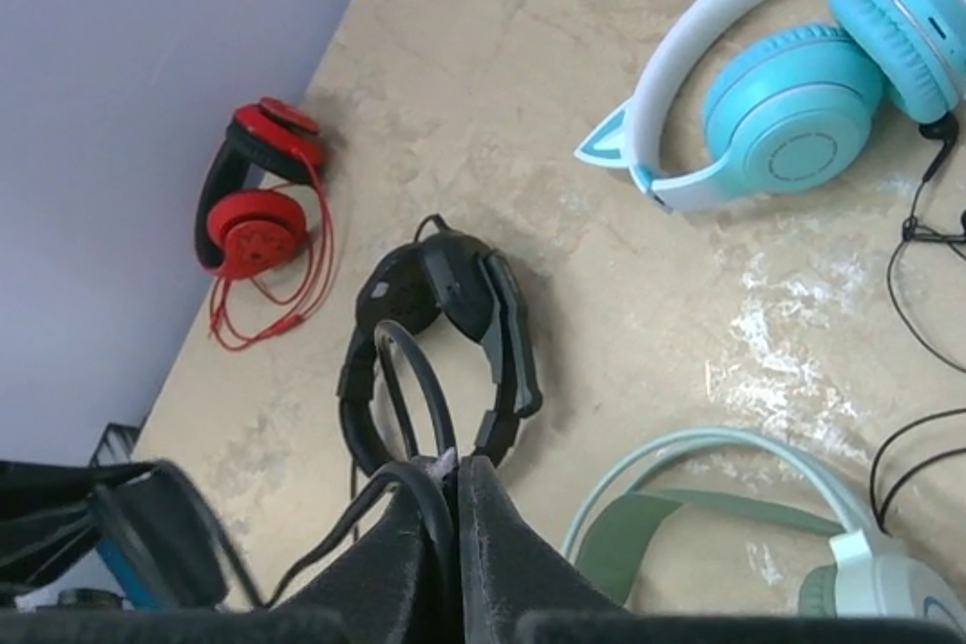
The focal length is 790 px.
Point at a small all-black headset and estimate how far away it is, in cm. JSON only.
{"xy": [444, 275], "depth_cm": 51.7}
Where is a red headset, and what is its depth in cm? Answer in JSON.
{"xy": [252, 221], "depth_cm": 67.9}
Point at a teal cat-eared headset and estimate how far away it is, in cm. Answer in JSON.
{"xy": [918, 4], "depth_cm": 34.6}
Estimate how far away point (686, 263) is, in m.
0.483
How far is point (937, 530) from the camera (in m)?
0.373
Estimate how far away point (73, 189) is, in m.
0.752
